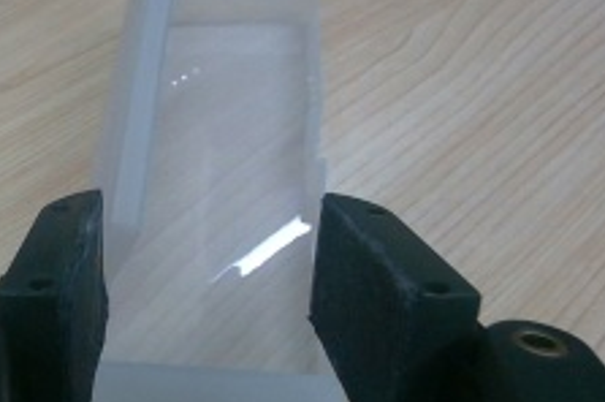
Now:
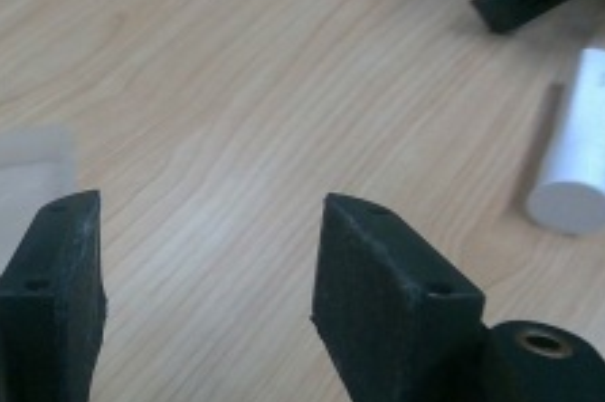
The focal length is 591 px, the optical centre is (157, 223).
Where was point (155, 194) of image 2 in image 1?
[395, 67]
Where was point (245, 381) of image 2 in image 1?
[500, 253]
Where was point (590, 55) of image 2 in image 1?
out of view
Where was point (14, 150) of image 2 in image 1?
[240, 10]
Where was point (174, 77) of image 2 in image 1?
out of view
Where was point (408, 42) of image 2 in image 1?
out of view
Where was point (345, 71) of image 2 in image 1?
out of view
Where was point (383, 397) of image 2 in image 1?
on the gripper
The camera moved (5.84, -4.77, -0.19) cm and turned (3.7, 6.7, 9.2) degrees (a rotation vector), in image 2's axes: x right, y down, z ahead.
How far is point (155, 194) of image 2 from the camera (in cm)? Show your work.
In image 1: (395, 67)
Lens distortion: small
With the camera's turn undone = (395, 67) rotated by (-3.7, -6.7, -9.2) degrees = (292, 83)
Parallax in x = 292 - 155 = 137 px
Pixels from centre = 292 - 157 = 135 px
Depth = (focal length * move right - pixels from centre * move ahead) / parallax = (591 * 5.84 - 135 * (-0.19)) / 137 = (3451.44 - (-25.65)) / 137 = 3477.09 / 137 = 25.4 cm
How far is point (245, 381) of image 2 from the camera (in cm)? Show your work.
In image 1: (500, 253)
Lens distortion: small
With the camera's turn undone = (500, 253) rotated by (-3.7, -6.7, -9.2) degrees = (417, 241)
Parallax in x = 417 - 245 = 172 px
Pixels from centre = 417 - 157 = 260 px
Depth = (focal length * move right - pixels from centre * move ahead) / parallax = (591 * 5.84 - 260 * (-0.19)) / 172 = (3451.44 - (-49.4)) / 172 = 3500.84 / 172 = 20.4 cm
